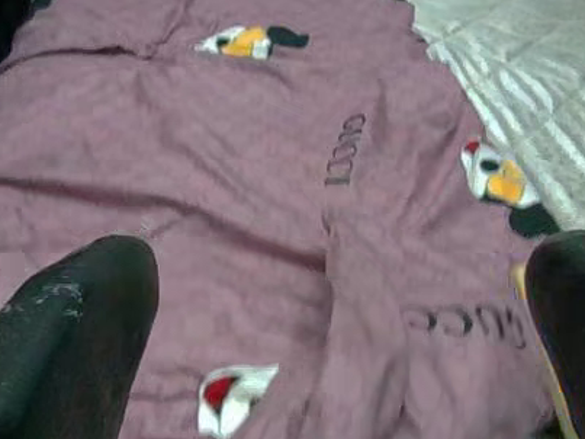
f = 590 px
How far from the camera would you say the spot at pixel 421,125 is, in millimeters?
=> 554 mm.
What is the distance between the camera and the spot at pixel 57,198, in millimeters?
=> 446 mm.
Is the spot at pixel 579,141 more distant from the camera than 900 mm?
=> No.
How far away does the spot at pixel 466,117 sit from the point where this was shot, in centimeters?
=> 57.5 cm.
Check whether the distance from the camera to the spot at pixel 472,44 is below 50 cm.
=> No.
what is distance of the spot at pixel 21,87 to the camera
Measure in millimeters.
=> 575 mm.
